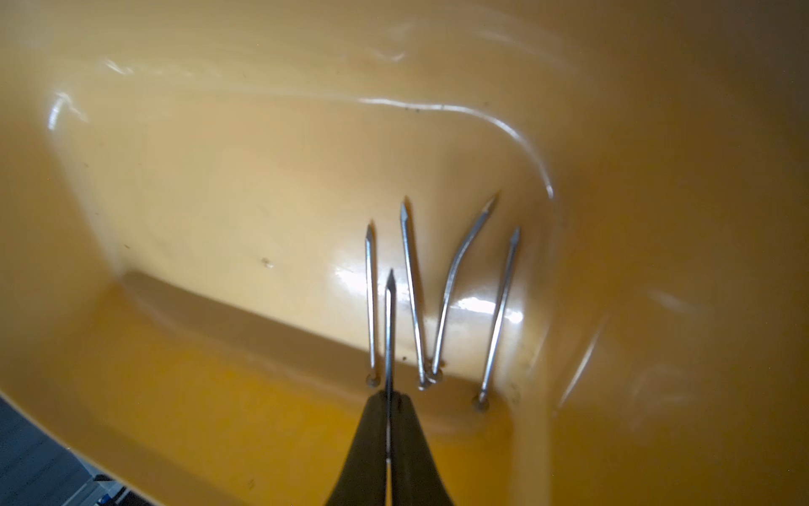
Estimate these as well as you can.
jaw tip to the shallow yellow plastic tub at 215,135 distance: 11.0 centimetres
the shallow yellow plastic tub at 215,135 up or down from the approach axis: up
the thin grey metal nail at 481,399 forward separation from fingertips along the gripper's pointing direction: 1.5 centimetres
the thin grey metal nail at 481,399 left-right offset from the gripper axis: right 3.5 centimetres
